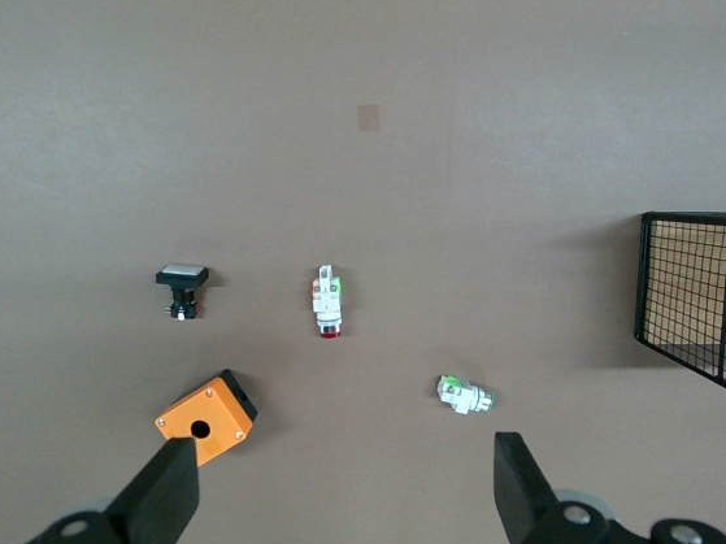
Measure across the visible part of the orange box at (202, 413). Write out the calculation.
Actual size ≈ 7.4 cm
Endpoints: (190, 394), (226, 449)
Size in pixels = sqrt((226 - 190)^2 + (449 - 394)^2) = 66 px
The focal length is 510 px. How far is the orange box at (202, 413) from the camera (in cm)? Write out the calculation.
Distance = focal length * actual size / size in pixels = 510 * 7.4 / 66 = 57.2 cm
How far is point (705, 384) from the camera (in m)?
0.626
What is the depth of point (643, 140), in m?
0.587
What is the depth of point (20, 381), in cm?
60.8
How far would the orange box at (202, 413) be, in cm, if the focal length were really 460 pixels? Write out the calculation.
Distance = focal length * actual size / size in pixels = 460 * 7.4 / 66 = 51.6 cm
